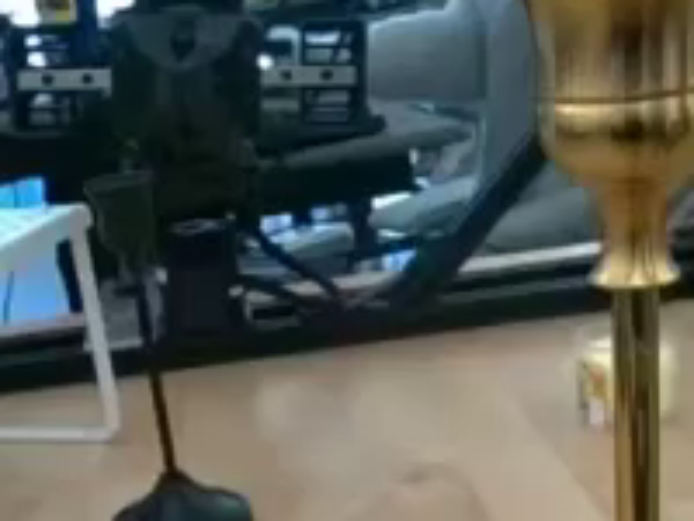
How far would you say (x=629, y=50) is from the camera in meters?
0.14

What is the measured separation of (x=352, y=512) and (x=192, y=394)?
21.4 cm

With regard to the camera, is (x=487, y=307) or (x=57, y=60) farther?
(x=487, y=307)

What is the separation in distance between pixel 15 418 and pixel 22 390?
50 millimetres

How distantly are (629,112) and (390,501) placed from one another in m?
0.42

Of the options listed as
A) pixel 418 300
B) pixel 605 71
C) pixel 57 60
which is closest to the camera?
pixel 605 71

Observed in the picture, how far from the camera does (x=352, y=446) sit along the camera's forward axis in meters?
0.61

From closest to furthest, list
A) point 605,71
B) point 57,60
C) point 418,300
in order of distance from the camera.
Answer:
1. point 605,71
2. point 57,60
3. point 418,300

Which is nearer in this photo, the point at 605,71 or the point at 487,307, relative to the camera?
the point at 605,71

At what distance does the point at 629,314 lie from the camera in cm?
15.6

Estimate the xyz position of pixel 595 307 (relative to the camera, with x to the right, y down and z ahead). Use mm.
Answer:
(167, 34, 787)

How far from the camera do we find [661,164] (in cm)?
14.5

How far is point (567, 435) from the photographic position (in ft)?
1.93

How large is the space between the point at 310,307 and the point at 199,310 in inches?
3.05

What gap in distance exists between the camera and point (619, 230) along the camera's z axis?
151mm

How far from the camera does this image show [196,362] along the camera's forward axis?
2.518ft

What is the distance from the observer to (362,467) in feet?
1.90

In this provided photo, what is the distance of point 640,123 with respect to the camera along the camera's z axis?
14.2cm

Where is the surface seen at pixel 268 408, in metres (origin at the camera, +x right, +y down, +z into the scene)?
(-0.048, 0.089, 0.671)

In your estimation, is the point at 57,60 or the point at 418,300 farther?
the point at 418,300

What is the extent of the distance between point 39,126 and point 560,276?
0.40 m

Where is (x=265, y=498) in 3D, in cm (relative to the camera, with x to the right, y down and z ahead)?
(-4.1, 11.9, 55.3)
